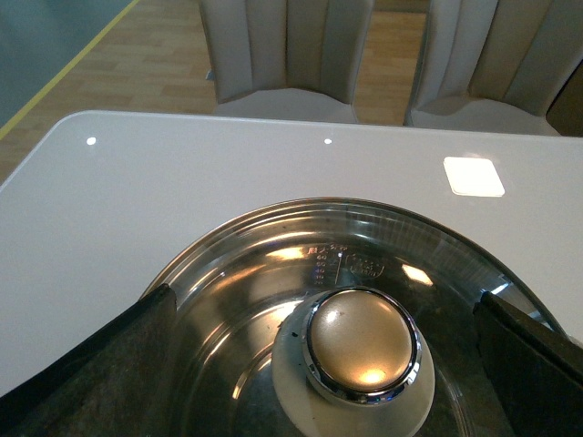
Query: how far away is point [518, 50] from the camera in this shot
(in mm) Format: JSON
Result: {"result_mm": 1043}
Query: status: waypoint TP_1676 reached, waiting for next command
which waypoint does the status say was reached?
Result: the status says waypoint TP_1676 was reached.
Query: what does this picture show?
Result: it shows a shiny metal lid on a white table between two dark gripper fingers, with grey chairs in the background.
Query: Depth ordering question: the shiny lid knob at [363, 344] in front of point [477, 199] relative to the camera? Format: JSON
Result: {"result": true}
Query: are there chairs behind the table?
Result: yes, there are chairs there
Query: I'd like the distance from the camera to point [18, 262]. (in mm) Format: JSON
Result: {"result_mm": 402}
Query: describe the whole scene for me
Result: a round, shiny metal lid with a knob in the middle sits on a white table, with dark gripper fingers on either side of it. behind the table are some grey padded chairs on a wood-look floor.
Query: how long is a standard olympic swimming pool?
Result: an olympic swimming pool is 50 metres long.
